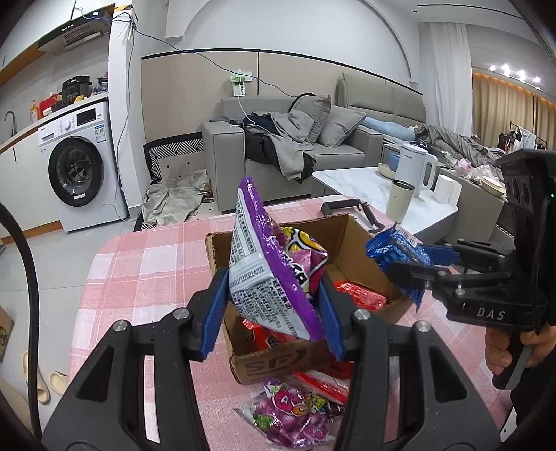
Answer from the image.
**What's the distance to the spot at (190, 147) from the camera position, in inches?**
81.1

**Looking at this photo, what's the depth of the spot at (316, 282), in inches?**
4.3

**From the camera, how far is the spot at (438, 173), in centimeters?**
104.7

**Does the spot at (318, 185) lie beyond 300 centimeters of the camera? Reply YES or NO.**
NO

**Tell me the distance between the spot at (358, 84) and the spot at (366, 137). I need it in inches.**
48.4

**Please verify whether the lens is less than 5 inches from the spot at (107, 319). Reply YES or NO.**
NO

